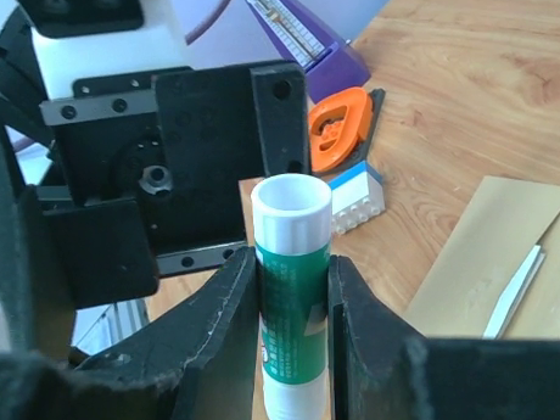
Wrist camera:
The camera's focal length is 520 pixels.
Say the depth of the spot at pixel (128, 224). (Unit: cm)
23.1 cm
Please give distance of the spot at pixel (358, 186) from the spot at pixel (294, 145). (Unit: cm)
37.7 cm
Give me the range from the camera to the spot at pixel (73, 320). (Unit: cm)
23.4 cm
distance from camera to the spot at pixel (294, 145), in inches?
8.2 in
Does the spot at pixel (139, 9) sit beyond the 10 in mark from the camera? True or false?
false
